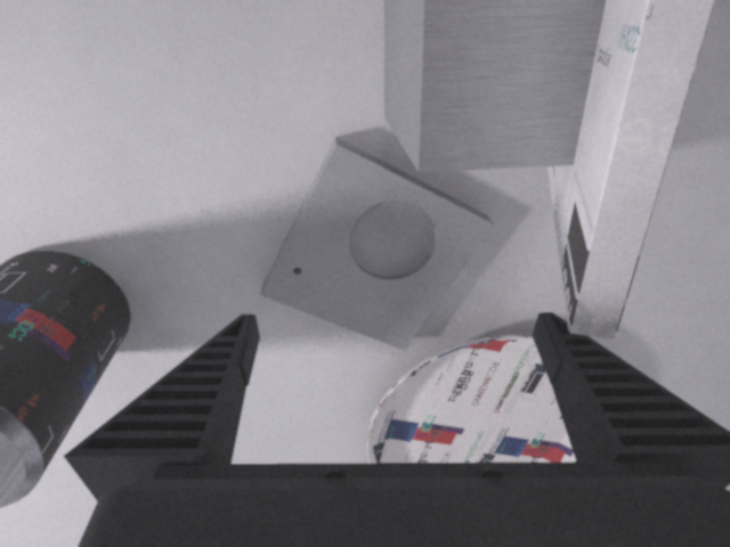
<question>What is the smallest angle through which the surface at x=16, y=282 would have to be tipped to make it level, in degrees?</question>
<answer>90</answer>
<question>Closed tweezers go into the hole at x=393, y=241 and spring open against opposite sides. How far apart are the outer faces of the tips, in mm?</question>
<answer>48</answer>
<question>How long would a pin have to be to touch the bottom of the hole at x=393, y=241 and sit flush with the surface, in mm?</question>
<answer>5</answer>
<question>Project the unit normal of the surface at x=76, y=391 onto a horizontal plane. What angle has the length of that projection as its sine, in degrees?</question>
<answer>90</answer>
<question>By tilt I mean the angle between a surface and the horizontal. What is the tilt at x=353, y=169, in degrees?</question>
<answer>0</answer>
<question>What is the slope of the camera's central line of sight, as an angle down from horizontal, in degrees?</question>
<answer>61</answer>
